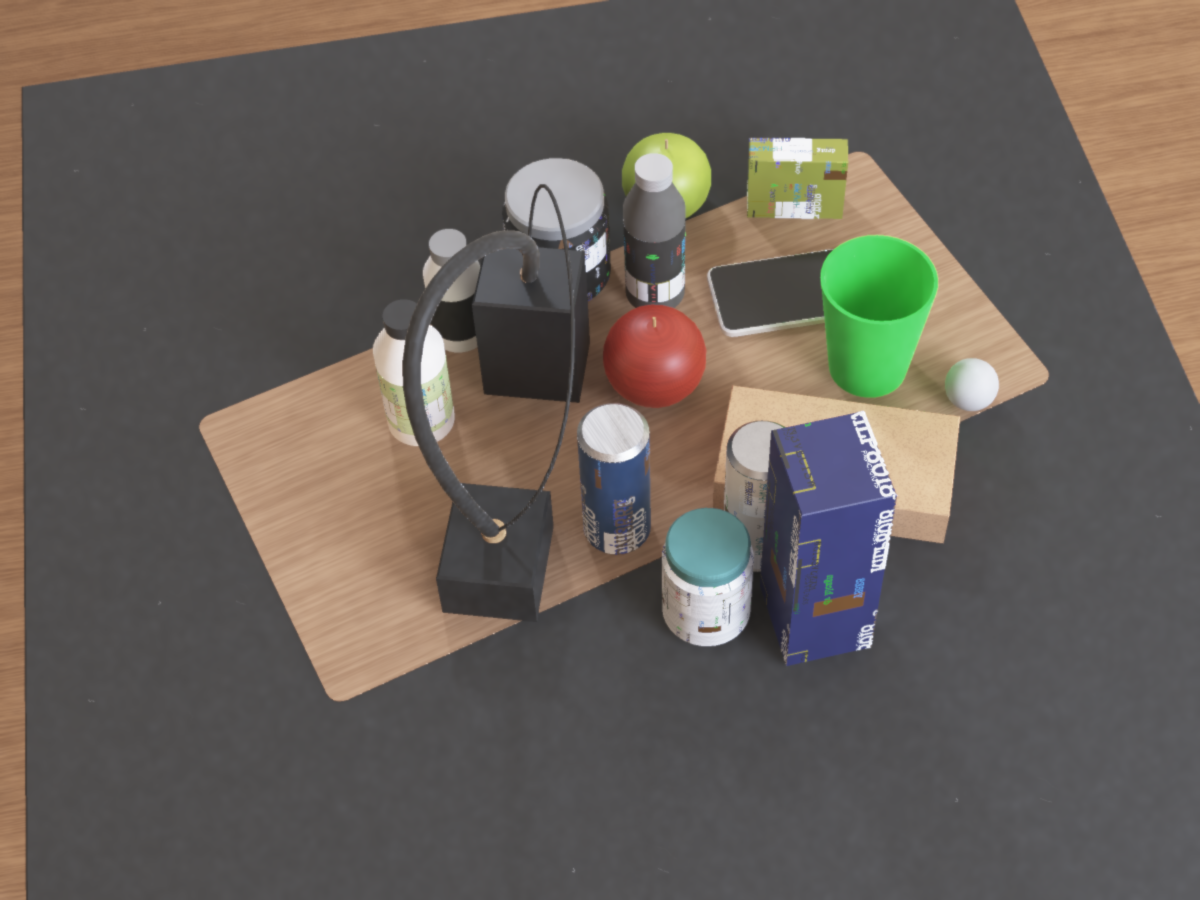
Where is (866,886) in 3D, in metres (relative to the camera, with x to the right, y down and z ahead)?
(0.185, 0.303, 1.319)

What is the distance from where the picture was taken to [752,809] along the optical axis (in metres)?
1.355

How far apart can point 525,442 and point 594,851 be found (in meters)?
0.360

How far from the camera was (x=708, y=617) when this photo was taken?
1.391 meters

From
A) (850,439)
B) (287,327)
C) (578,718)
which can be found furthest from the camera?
(287,327)

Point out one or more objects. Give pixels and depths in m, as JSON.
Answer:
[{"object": "ball", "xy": [971, 384], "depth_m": 1.518}, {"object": "can", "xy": [615, 478], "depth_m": 1.391}]

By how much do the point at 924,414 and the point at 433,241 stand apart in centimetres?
41.5

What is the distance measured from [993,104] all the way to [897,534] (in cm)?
49.0

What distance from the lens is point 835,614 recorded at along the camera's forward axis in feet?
4.504

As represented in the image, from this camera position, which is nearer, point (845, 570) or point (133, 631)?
point (845, 570)

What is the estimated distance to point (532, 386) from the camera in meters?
1.555

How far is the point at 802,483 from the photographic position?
1.268 m

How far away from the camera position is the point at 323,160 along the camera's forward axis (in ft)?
5.702

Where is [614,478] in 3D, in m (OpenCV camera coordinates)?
(0.011, 0.021, 1.390)

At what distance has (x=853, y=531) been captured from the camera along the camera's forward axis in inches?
50.58

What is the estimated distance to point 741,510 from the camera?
1401 millimetres

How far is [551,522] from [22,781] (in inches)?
47.05

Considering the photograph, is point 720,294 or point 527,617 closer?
point 527,617
